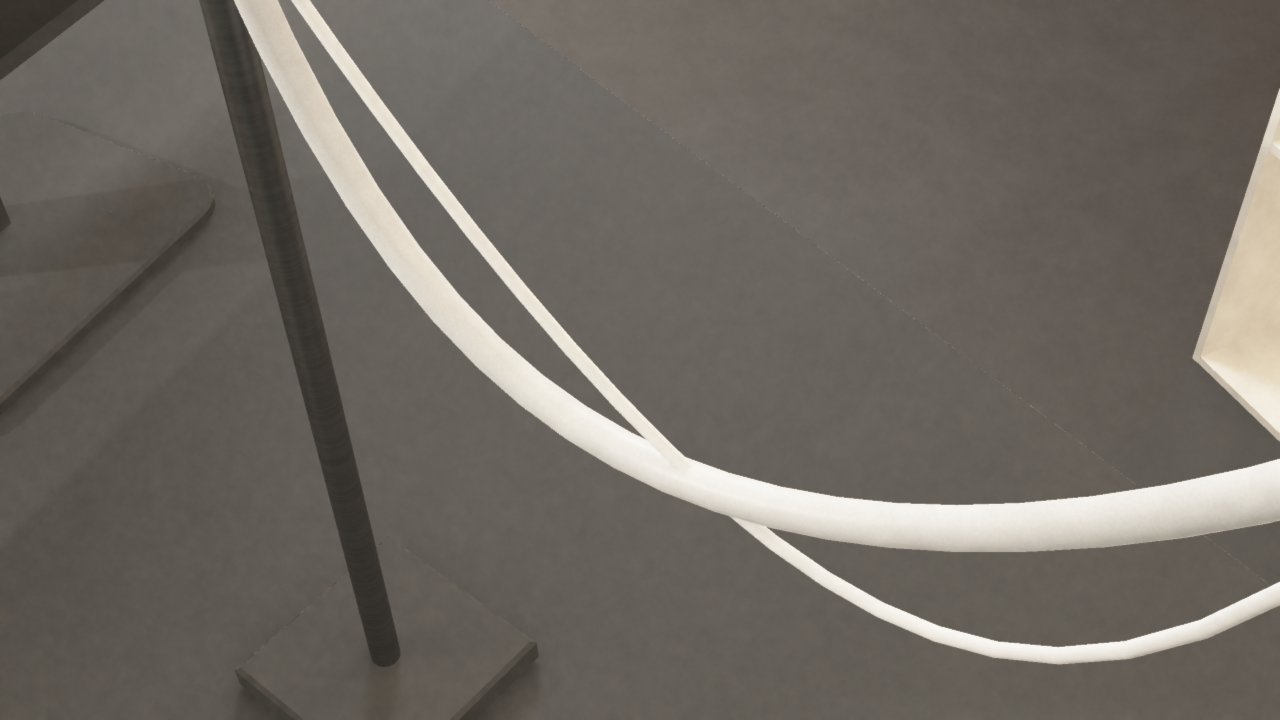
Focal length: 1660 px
Camera distance of the spot at 223,120? In millimeters, please. Use a full sentence.
The scene depth at the spot at 223,120 is 1003 millimeters.

What distance separates the spot at 107,218 from the camera? In millimeters, please. Use a full sentence.
Along the camera's viewing axis, the spot at 107,218 is 930 millimeters out.

Is the spot at 389,370 set back farther from the camera than the spot at 1118,407? (Y/N)
N

